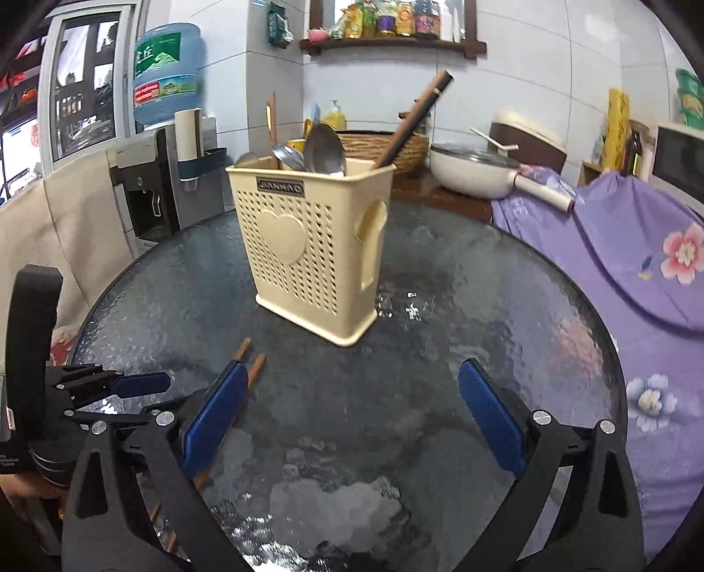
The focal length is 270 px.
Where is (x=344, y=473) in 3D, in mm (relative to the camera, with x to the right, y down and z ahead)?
(-5, 129, 153)

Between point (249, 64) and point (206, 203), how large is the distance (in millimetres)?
542

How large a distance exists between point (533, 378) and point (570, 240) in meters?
0.503

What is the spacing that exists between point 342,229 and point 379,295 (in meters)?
0.151

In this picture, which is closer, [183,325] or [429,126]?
[183,325]

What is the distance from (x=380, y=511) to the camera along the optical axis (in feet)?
0.422

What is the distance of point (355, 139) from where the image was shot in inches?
26.65

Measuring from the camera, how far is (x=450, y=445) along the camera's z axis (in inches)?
6.55

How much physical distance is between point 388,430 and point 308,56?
1354 millimetres

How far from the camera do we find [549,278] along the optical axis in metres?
0.356

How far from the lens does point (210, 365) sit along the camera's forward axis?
0.738 feet

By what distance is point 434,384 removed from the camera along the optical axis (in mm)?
215

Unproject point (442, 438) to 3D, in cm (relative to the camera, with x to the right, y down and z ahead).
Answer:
(6.8, 11.6, 17.3)

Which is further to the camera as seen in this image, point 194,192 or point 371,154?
point 194,192

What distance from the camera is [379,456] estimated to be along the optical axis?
164 millimetres

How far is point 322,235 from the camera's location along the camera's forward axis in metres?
0.193

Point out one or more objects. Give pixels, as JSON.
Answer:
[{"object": "purple floral cloth", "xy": [637, 247]}]

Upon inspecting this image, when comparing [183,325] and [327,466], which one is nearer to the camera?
[327,466]
